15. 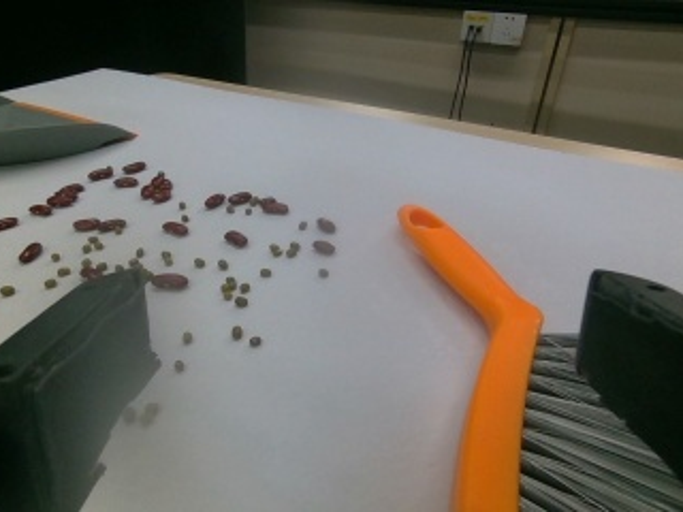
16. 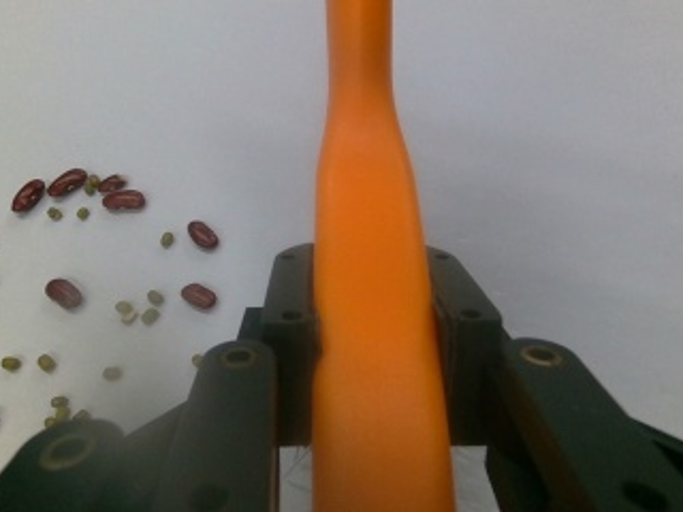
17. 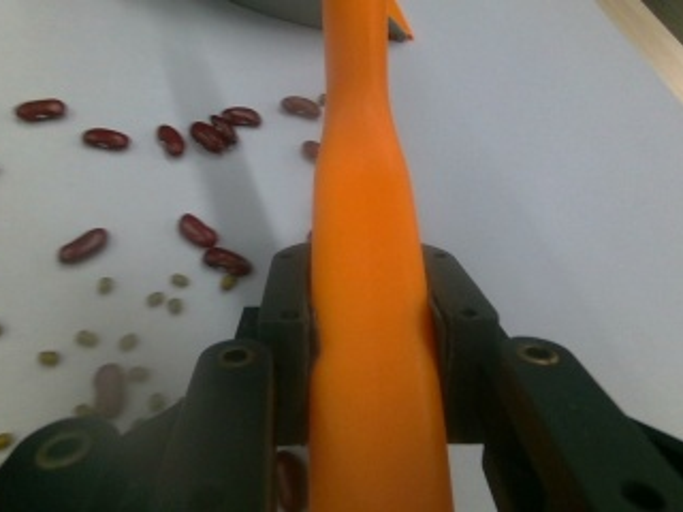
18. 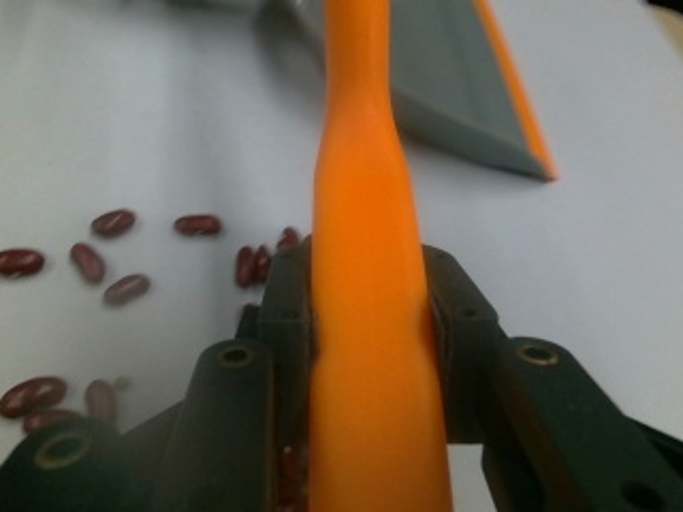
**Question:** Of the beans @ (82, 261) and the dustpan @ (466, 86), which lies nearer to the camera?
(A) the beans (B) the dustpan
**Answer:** A

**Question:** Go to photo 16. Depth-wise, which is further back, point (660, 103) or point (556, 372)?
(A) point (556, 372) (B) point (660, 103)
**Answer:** B

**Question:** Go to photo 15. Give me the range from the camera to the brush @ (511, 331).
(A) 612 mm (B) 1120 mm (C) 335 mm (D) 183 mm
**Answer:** D

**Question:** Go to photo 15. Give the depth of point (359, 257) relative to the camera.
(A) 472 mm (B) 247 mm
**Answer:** B

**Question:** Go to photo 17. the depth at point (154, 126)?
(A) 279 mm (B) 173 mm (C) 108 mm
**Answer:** B

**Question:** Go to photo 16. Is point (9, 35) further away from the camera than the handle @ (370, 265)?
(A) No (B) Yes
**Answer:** B

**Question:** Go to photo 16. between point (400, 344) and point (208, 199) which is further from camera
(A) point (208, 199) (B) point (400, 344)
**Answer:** A

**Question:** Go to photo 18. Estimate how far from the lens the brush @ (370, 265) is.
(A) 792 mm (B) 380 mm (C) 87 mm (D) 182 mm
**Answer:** C

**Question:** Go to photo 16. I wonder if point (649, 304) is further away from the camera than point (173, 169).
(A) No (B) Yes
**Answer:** A

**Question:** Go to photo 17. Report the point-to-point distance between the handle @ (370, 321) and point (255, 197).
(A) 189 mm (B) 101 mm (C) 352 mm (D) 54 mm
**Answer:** B

